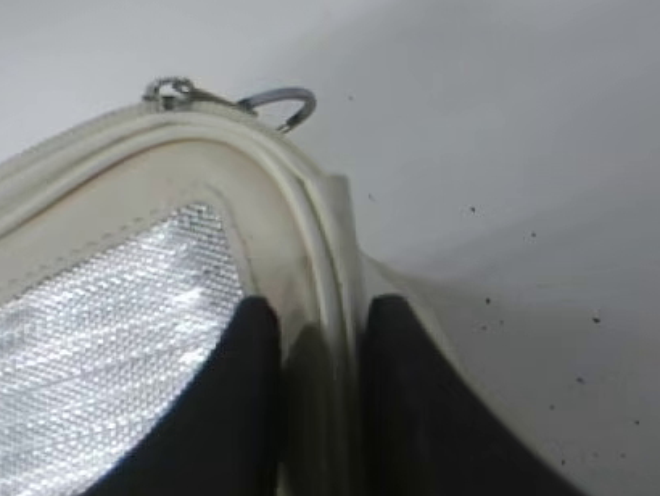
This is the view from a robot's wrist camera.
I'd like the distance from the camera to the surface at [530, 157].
0.235 m.
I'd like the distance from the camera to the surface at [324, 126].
0.263 m.
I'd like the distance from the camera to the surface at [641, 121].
0.227 m.
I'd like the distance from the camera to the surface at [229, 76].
0.282 m.
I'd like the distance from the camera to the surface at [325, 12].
0.276 m.
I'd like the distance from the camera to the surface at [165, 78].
0.283 m.
